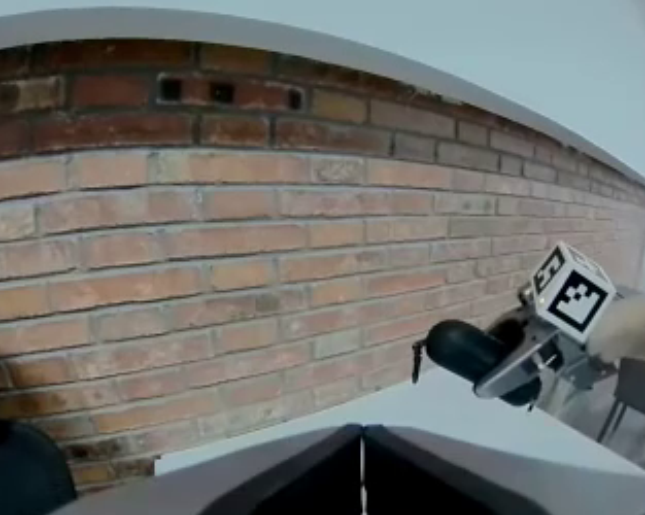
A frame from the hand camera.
Compute the depth of pixel (157, 386) in camera coordinates.
0.496 metres
From the camera, how far is pixel (322, 71)?
0.510 metres
Could you estimate how far pixel (190, 307) is from the camera?
0.501 metres
Estimate, in the real 3D scene, the distance from pixel (322, 71) to pixel (157, 386).
0.626 metres
Depth estimate for pixel (291, 314), please.
0.583 metres
Farther one, pixel (126, 219) or pixel (386, 169)?
Pixel (386, 169)
